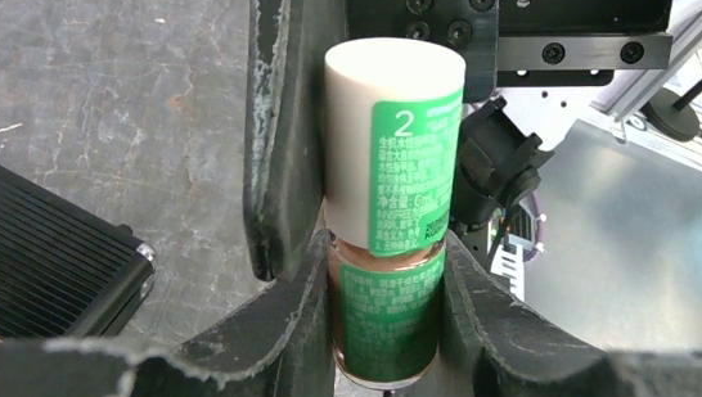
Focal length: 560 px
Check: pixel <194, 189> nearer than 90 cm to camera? yes
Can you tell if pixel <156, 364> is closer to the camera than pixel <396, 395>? yes
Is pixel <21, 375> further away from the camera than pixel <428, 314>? no
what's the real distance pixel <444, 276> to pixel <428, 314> 0.9 cm
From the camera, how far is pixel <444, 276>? 11.3 cm
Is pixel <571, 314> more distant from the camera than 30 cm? yes
